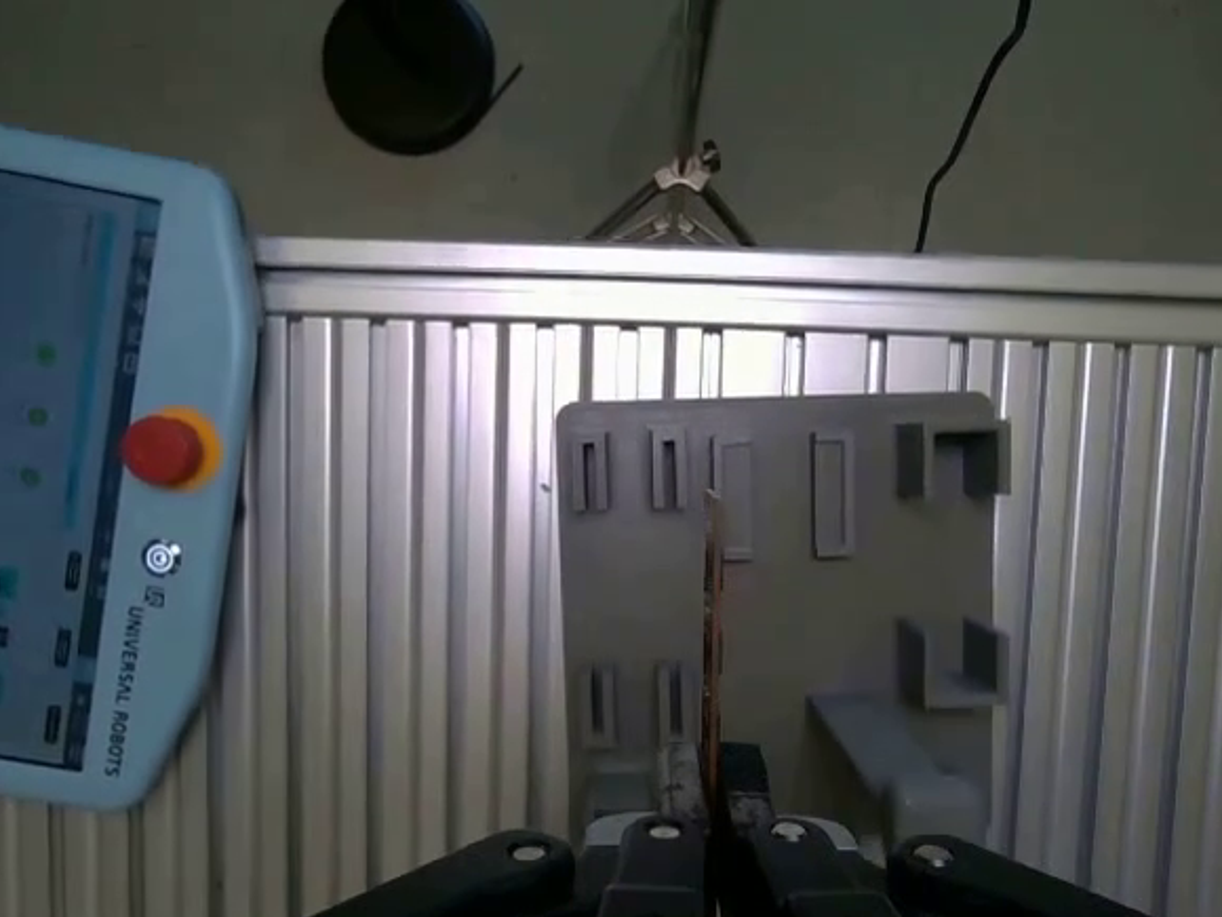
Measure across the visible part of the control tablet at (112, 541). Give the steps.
True size ≈ 29.3 cm
Edges: (112, 148), (112, 808)
Size in the image = 808 - 148 = 660 px
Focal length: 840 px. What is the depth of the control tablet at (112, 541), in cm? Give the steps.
Depth = focal length · true size / size in the image = 840 · 29.3 / 660 = 37.3 cm
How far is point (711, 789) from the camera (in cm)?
14.6
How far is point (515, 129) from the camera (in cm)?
116.5
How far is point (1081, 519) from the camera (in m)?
0.402
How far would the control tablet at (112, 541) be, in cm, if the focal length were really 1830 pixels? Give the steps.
Depth = focal length · true size / size in the image = 1830 · 29.3 / 660 = 81.2 cm
